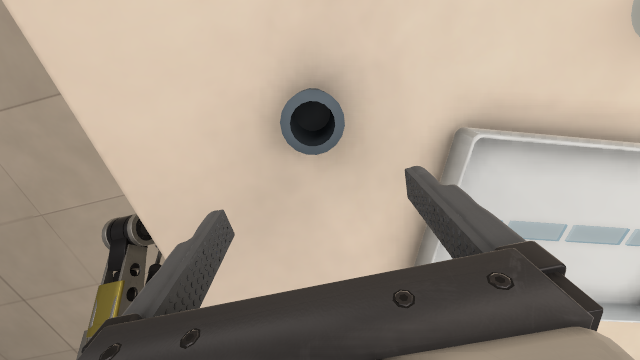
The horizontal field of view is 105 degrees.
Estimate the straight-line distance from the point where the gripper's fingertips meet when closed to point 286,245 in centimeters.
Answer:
18.4

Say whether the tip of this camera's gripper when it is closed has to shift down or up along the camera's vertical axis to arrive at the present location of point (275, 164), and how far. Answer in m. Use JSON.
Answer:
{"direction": "up", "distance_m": 0.031}

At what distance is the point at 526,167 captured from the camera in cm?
27.9

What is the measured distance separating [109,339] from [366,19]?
0.857 ft

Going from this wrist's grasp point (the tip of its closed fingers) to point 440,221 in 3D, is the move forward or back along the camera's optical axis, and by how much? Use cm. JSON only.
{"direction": "back", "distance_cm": 4.6}

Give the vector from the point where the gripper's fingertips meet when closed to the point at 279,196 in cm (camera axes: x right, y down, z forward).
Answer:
(-4.5, 0.5, 13.7)

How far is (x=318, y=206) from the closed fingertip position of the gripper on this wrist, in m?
0.145

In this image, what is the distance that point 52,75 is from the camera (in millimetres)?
233

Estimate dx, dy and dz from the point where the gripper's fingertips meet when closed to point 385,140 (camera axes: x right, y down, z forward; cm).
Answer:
(7.3, -5.7, 11.4)

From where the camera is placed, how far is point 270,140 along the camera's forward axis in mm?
263

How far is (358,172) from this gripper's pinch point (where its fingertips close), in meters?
0.138

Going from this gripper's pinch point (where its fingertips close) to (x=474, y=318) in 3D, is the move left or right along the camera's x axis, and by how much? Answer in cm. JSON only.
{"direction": "right", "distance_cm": 3.2}

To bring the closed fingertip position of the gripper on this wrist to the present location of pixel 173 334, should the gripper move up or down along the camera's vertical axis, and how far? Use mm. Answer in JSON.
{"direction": "down", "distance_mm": 24}

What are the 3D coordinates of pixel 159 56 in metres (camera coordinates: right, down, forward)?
(-0.148, -0.114, 0.228)

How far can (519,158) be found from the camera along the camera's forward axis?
274 millimetres

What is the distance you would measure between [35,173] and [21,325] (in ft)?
3.552

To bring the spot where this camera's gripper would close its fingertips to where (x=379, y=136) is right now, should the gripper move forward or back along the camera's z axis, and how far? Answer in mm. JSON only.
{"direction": "forward", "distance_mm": 112}

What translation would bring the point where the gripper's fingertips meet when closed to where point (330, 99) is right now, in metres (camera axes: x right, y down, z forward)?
(0.011, -0.076, 0.037)

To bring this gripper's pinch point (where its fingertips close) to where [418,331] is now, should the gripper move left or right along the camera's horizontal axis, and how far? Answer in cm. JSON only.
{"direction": "right", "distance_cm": 2.2}

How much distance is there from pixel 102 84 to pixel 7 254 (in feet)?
5.802
